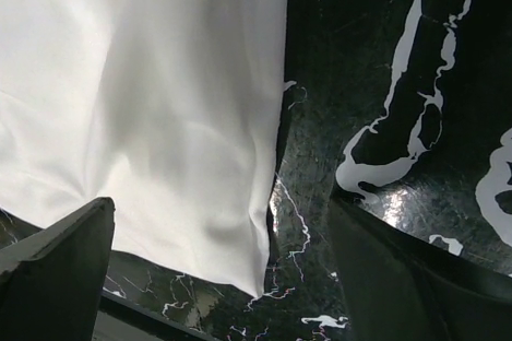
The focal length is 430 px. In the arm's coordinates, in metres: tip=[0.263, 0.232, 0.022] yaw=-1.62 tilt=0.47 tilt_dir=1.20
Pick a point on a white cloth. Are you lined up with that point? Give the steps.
White cloth: at (79, 37)
Spot straight below the gripper: (223, 201)
Error right in the picture ≈ -0.043 m
Error up in the picture ≈ 0.056 m
Picture right, in the arm's axes = (cos(yaw), sin(yaw)) = (cos(-1.62), sin(-1.62)) = (-0.049, -0.999)
Picture up, in the arm's axes = (-sin(yaw), cos(yaw)) = (0.999, -0.049)
Move = error right × picture right + error up × picture up = -0.043 × (-0.049, -0.999) + 0.056 × (0.999, -0.049) = (0.058, 0.040) m
Goal = tip + move = (0.263, 0.232) + (0.058, 0.040) = (0.321, 0.272) m
Length of the move = √(0.058² + 0.040²) = 0.070 m
Lined up (within 0.02 m)? 0.070 ≥ 0.02, so no
